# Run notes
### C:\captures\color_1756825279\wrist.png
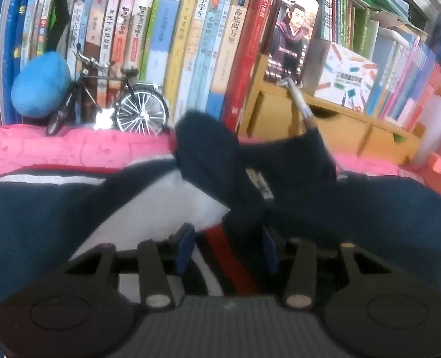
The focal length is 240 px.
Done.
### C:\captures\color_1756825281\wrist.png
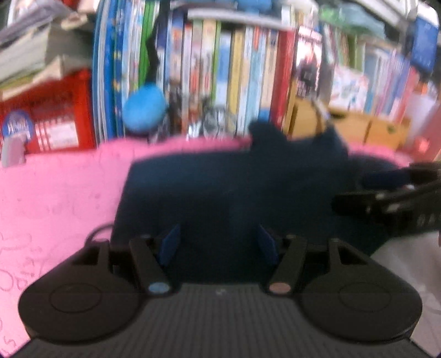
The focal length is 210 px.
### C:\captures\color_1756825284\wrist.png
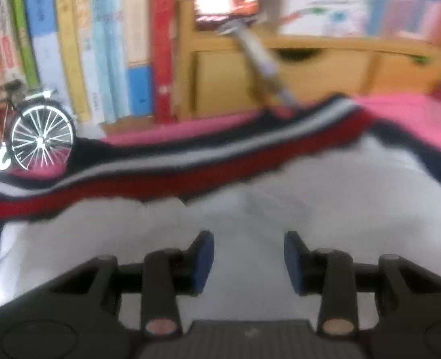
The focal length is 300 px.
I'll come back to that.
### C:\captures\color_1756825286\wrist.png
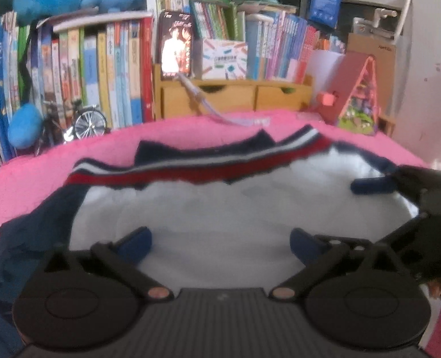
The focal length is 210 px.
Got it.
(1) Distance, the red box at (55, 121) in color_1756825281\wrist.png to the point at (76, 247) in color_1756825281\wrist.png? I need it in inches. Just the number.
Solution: 10.1
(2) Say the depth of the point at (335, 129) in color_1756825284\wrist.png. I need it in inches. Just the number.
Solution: 8.9
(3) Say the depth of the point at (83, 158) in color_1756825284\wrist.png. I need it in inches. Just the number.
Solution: 8.1
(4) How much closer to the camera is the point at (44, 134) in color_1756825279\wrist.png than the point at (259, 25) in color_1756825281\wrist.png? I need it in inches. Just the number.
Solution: 2.9
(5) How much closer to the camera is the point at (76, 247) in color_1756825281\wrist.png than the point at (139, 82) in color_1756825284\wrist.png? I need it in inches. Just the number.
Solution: 5.7
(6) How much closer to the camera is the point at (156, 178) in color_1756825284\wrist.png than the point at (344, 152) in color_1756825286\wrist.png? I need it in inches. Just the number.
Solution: 2.1
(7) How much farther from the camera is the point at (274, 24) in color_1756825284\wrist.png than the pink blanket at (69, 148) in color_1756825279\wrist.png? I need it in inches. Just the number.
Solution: 2.1
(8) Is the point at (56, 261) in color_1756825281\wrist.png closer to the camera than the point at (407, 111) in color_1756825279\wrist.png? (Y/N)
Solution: Y
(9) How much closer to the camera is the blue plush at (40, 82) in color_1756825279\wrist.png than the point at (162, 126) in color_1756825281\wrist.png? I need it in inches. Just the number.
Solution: 5.8
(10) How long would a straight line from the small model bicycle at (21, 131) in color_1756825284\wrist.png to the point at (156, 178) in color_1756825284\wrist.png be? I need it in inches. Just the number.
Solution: 5.7
